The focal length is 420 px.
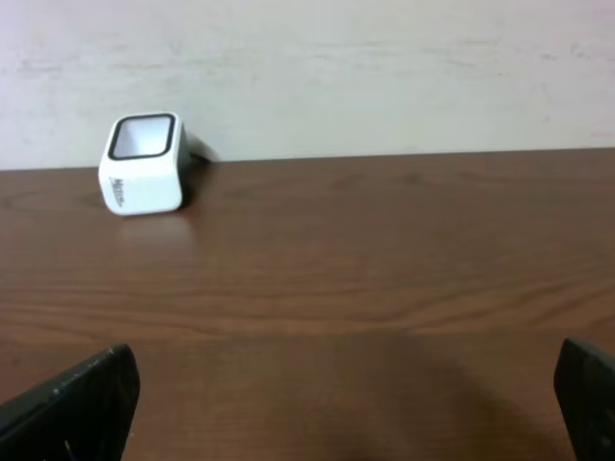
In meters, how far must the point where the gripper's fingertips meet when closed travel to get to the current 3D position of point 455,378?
0.215

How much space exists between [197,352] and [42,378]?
11.0cm

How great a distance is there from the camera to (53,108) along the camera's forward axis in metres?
0.610

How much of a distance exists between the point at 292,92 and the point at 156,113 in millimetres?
195

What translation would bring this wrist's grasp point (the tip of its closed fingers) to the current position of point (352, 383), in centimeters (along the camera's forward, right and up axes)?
(18.7, 2.4, -7.0)

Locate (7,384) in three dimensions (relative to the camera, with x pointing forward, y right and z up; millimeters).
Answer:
(312, -213, -110)

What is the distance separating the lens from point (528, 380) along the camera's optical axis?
0.878ft

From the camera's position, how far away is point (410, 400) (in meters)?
0.266

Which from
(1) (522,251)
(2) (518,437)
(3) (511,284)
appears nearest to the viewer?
(2) (518,437)

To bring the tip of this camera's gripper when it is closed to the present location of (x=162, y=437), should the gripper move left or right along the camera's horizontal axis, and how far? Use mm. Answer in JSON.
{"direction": "left", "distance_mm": 97}

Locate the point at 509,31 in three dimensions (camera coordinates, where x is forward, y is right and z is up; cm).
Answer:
(50.9, 25.9, 25.6)

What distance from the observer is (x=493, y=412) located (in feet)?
0.827

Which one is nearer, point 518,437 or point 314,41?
point 518,437

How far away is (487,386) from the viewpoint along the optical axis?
0.268 m

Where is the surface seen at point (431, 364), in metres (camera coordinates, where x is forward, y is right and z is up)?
(0.288, 0.088, -0.095)

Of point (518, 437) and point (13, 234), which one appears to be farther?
point (13, 234)

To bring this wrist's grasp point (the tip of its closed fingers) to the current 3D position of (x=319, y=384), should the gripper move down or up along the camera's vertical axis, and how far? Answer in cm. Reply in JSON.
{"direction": "down", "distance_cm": 7.1}

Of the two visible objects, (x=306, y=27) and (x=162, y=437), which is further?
(x=306, y=27)

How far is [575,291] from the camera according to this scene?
33.5 centimetres

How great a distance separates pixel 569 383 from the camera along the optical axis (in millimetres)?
86

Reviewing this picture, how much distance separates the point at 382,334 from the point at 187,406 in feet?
0.477

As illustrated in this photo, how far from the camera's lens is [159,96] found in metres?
0.589

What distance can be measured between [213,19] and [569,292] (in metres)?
0.506

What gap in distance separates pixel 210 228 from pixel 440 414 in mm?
312

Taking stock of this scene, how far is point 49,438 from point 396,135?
57.6 cm

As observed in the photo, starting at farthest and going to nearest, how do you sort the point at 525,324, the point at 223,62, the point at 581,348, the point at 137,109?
the point at 137,109, the point at 223,62, the point at 525,324, the point at 581,348

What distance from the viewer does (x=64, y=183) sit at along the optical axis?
0.606m
